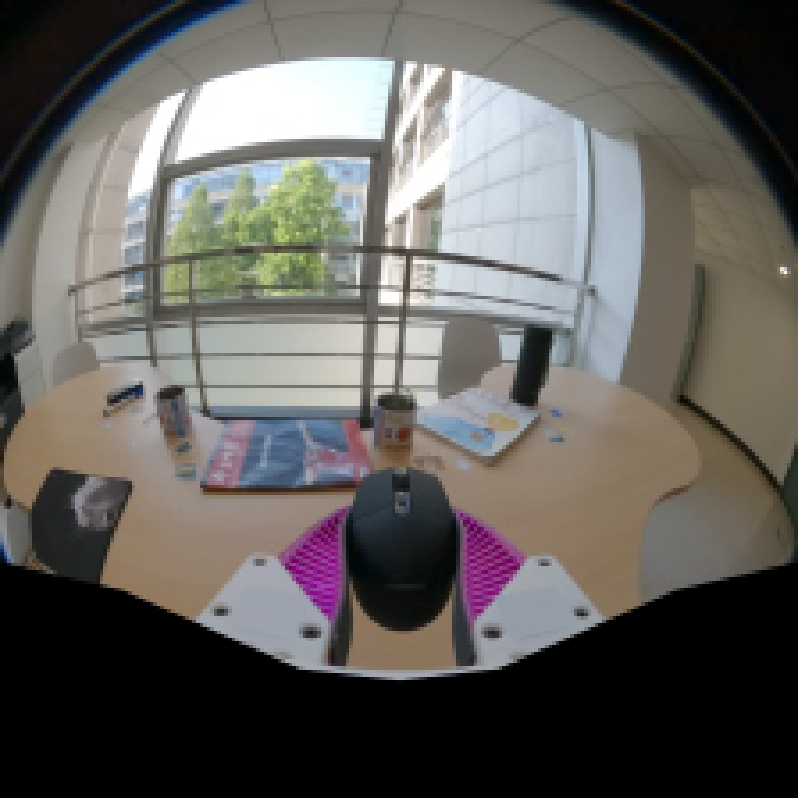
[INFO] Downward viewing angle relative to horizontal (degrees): 25 degrees
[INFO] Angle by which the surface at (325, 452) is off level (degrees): 1 degree
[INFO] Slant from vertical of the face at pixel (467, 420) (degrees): 89 degrees
